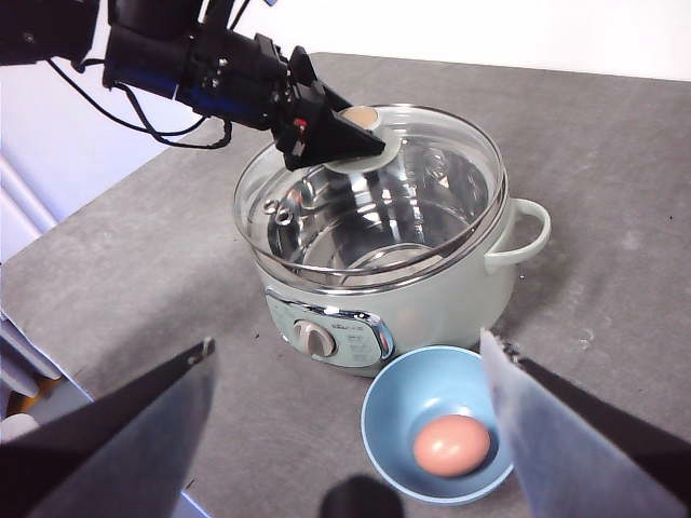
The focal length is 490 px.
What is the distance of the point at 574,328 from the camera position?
44.7 centimetres

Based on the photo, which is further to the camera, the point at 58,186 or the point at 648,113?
the point at 58,186

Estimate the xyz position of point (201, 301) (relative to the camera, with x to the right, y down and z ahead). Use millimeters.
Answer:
(-184, 53, 587)

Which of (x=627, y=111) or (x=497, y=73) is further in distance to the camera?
(x=497, y=73)

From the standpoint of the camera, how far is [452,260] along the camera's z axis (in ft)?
1.179

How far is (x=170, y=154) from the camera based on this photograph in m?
0.877

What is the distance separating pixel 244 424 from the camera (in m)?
0.455

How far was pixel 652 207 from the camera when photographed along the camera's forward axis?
1.730 ft

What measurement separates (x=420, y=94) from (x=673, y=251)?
47.9cm

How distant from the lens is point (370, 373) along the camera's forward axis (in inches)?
16.77

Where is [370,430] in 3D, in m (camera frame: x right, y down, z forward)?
(0.013, 0.134, 0.379)

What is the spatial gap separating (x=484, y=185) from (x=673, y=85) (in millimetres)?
445

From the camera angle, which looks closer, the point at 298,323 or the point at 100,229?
the point at 298,323

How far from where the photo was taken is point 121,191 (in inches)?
32.30

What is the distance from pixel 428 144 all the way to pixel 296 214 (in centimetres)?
14.4

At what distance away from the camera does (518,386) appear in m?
0.110

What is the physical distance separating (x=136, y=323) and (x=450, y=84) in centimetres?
60.8

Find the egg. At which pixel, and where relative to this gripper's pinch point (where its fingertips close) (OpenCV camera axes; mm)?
(450, 446), offset (71, 113, 226)
